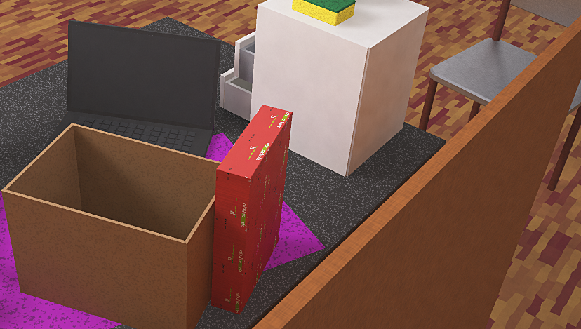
Prompt: the laptop @ (142, 85) further from lens than the box @ (249, 207)
Response: yep

Prompt: Please determine how far apart the box @ (249, 207) and the laptop @ (142, 85) are. Give it in centimetres. Round it. Say it as you would aloud.
Response: sixty-three centimetres

Prompt: How distant is the point at (459, 61) from the point at (384, 31) (centimetres)? Round it. Say it as you would aloud.
Response: one hundred ten centimetres

Prompt: Depth to the point at (155, 27), please. Give it in centimetres. Round it. Say it as you would aloud.
Response: two hundred three centimetres

Prompt: Could you tell me how far apart the point at (354, 133) and the point at (511, 104) really are (centimetres)? Round it. Say it as you would aloud.
Response: forty-nine centimetres

Prompt: How far away does the point at (83, 139) sit from the point where this was shot (centimetres)? Round it. Say it as you would aloud.
Response: one hundred twenty-four centimetres

Prompt: The point at (511, 104) or the point at (354, 133), farther from camera?
Response: the point at (354, 133)

